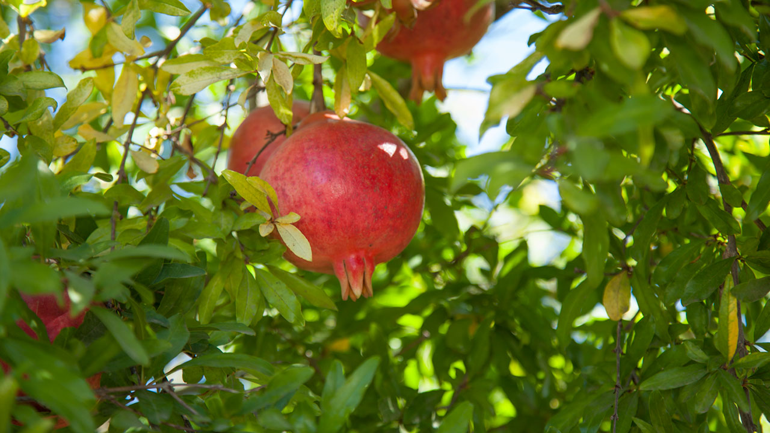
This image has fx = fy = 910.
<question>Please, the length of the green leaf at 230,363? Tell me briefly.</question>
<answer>It's about 2.1 inches long.</answer>
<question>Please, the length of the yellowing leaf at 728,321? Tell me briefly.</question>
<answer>It's about 2.0 inches long.</answer>
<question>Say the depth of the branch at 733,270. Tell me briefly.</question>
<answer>Around 20.8 inches.</answer>
